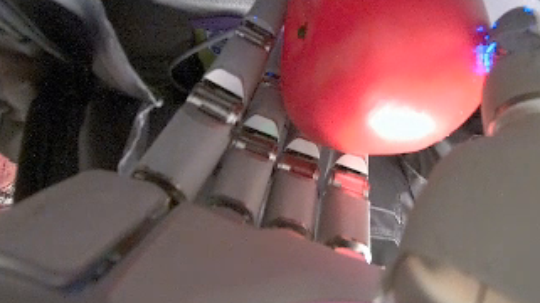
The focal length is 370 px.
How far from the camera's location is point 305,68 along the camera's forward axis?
11.5cm

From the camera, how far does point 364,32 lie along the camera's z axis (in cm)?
10.2

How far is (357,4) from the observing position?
0.104 metres

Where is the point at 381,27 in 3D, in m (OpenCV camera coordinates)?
(0.032, -0.032, 0.101)

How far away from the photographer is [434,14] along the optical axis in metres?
0.099

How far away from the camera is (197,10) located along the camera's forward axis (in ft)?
0.679

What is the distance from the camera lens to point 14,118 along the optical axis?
0.287 metres

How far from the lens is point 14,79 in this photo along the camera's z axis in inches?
7.58

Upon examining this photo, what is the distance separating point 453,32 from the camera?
9.9 centimetres

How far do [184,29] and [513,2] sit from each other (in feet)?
0.566

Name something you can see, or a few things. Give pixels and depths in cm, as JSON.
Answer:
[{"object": "ball", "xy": [382, 37], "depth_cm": 10.1}]

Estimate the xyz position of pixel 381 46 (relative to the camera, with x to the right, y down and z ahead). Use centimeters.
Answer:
(3.2, -2.7, 10.1)
